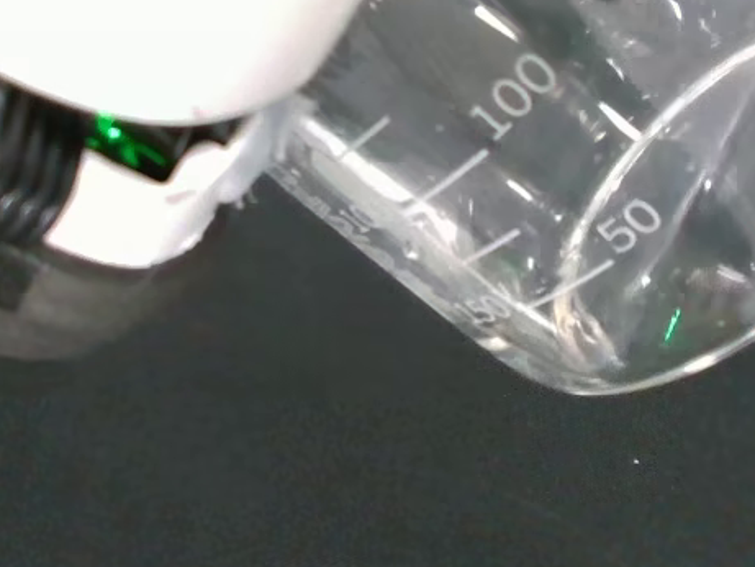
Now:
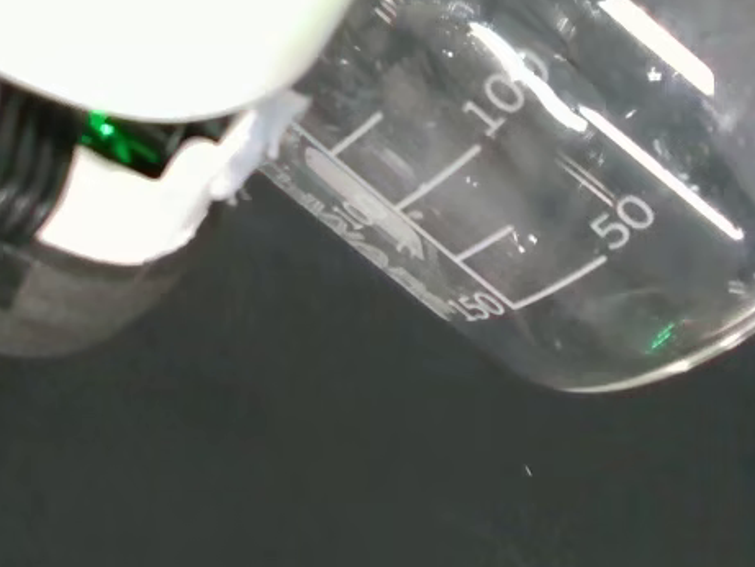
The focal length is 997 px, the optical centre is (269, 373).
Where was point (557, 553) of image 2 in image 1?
[696, 549]
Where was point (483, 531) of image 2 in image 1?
[604, 521]
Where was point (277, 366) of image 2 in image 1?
[361, 332]
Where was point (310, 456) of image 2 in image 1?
[397, 431]
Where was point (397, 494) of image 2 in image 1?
[498, 475]
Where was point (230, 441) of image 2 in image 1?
[307, 413]
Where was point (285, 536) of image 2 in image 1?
[368, 518]
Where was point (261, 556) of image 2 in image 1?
[340, 539]
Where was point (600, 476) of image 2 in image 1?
[750, 461]
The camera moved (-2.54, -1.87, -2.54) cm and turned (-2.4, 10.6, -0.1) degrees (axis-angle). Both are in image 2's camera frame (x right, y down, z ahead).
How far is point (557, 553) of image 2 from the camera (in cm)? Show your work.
Match in image 1: (696, 549)
Lens distortion: small
Corrected for the turn = (696, 549) rotated by (2.4, -10.6, 0.1) degrees = (489, 498)
Parallax in x = 489 - 557 = -68 px
Pixels from centre = 489 - 269 = 220 px
Depth = (focal length · move right - pixels from centre · move ahead) / parallax = (997 · (-2.54) - 220 · (-2.54)) / (-68) = (-2532.38 - (-558.8)) / (-68) = -1973.58 / (-68) = 29.0 cm
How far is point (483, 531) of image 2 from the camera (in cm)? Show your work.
Match in image 1: (604, 521)
Lens distortion: small
Corrected for the turn = (604, 521) rotated by (2.4, -10.6, 0.1) degrees = (407, 473)
Parallax in x = 407 - 483 = -76 px
Pixels from centre = 407 - 269 = 138 px
Depth = (focal length · move right - pixels from centre · move ahead) / parallax = (997 · (-2.54) - 138 · (-2.54)) / (-76) = (-2532.38 - (-350.52)) / (-76) = -2181.86 / (-76) = 28.7 cm
